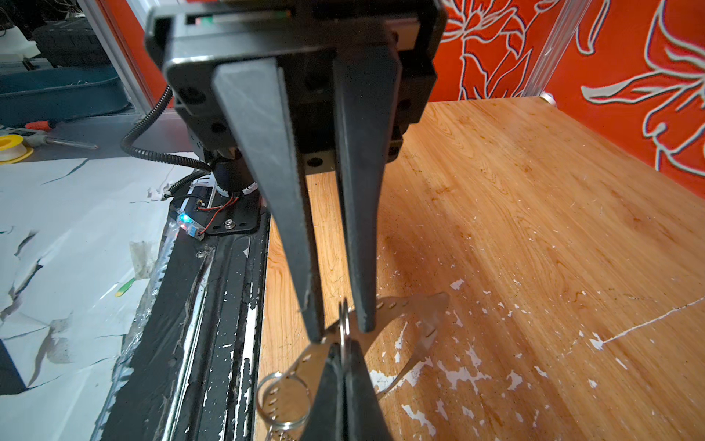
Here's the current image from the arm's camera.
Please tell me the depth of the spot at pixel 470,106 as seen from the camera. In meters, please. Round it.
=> 0.64
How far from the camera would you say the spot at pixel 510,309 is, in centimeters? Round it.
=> 28
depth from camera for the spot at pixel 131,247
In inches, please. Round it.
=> 13
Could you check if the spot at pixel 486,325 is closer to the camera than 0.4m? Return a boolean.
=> True
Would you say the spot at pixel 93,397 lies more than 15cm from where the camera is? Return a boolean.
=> True
